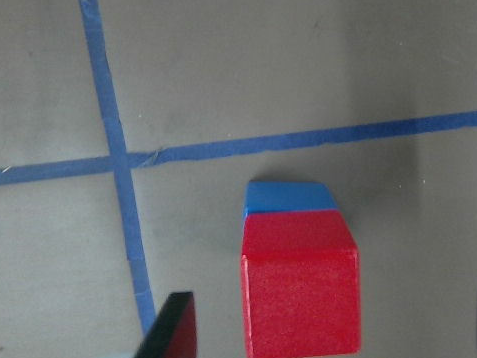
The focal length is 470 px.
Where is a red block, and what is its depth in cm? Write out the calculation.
Location: (300, 257)
Opposite edges: (242, 287), (358, 282)
Span in the image = √((358 − 242)² + (287 − 282)²) = 116 px
True span ≈ 4.9 cm
Depth = focal length × true span ÷ span in the image = 470 × 4.9 ÷ 116 = 19.9 cm
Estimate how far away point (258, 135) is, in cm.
27.5
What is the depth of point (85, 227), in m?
0.277
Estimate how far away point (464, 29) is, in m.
0.274
